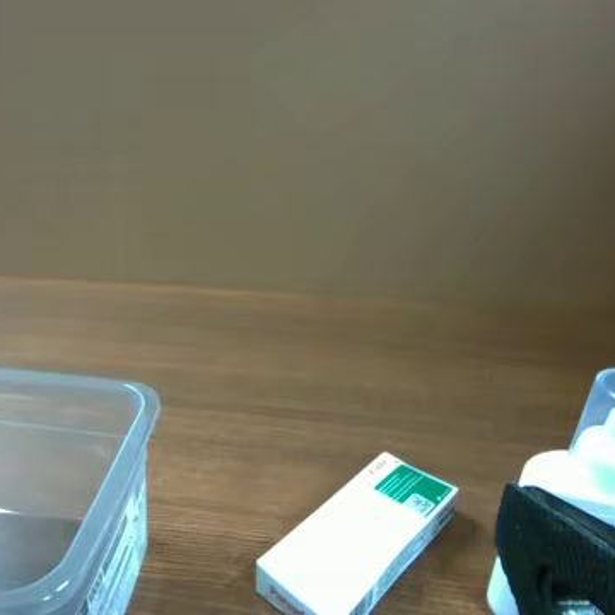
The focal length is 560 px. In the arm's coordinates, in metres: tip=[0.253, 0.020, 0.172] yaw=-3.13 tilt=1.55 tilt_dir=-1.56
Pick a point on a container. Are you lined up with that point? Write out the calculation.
Container: pixel (36, 436)
Going straight down, the gripper lands: below the image
Offset right in the image ≈ -0.114 m
Offset up in the image ≈ 0.171 m
Image right, in the arm's axes = (cos(yaw), sin(yaw)) = (cos(-3.13), sin(-3.13)) = (-1.000, -0.012)
Image up, in the arm's axes = (-sin(yaw), cos(yaw)) = (0.012, -1.000)
Move = offset right * image right + offset up * image up = -0.114 * (-1.000, -0.012) + 0.171 * (0.012, -1.000) = (0.116, -0.170) m
Target = tip + move = (0.253, 0.020) + (0.116, -0.170) = (0.369, -0.150) m
Length of the move = sqrt(0.116^2 + (-0.170)^2) = 0.206 m
Lined up (within 0.02 m)? 0.206 >= 0.02, so no
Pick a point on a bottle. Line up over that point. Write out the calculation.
Bottle: pixel (602, 475)
Going straight down, the gripper lands: below the image
Offset right in the image ≈ 0.145 m
Offset up in the image ≈ 0.102 m
Image right, in the arm's axes = (cos(yaw), sin(yaw)) = (cos(-3.13), sin(-3.13)) = (-1.000, -0.012)
Image up, in the arm's axes = (-sin(yaw), cos(yaw)) = (0.012, -1.000)
Move = offset right * image right + offset up * image up = 0.145 * (-1.000, -0.012) + 0.102 * (0.012, -1.000) = (-0.144, -0.104) m
Target = tip + move = (0.253, 0.020) + (-0.144, -0.104) = (0.109, -0.084) m
Length of the move = sqrt((-0.144)^2 + (-0.104)^2) = 0.178 m
Lined up before the move (within 0.02 m)? 0.178 >= 0.02, so no
